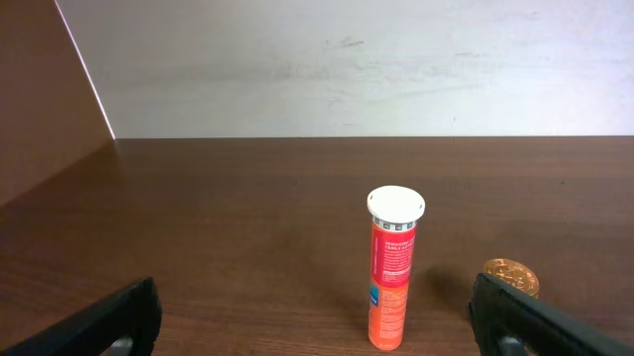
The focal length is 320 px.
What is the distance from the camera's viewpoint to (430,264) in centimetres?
32.9

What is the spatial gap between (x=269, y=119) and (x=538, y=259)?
0.487m

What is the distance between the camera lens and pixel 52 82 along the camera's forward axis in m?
0.573

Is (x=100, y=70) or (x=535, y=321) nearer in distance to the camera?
(x=535, y=321)

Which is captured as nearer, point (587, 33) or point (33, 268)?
point (33, 268)

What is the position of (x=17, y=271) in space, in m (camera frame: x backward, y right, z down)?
(-0.364, -0.344, 0.106)

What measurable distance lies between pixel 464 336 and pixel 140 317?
0.841 feet

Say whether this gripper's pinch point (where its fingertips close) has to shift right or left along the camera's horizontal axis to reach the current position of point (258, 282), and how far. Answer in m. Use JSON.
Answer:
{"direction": "left", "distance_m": 0.060}

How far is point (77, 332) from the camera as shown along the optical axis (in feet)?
0.208

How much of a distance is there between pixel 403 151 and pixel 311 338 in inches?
14.84

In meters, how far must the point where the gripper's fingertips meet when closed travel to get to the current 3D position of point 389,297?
0.134

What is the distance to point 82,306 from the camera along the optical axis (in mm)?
313

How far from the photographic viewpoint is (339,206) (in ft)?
1.421

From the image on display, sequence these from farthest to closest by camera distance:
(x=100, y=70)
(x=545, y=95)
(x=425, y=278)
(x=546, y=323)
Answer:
(x=100, y=70) → (x=545, y=95) → (x=425, y=278) → (x=546, y=323)

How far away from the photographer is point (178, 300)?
1.023ft

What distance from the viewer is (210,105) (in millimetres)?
635

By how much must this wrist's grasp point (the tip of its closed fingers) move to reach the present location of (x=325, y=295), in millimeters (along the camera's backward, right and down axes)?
(-211, 7, 77)

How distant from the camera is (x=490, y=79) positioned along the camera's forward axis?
1.774 feet

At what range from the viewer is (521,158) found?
51.0 cm

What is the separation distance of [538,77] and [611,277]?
0.358m

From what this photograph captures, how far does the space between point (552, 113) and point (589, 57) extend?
95 millimetres

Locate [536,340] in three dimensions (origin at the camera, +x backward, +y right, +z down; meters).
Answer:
(-0.068, 0.047, 0.035)

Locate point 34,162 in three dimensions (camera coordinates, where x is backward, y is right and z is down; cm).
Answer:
(-54.3, -48.5, -2.7)

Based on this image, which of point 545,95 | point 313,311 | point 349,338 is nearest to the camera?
point 349,338

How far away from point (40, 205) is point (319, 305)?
0.474m

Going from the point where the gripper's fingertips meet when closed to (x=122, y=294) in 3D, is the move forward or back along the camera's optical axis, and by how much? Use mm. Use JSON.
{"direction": "back", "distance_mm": 17}
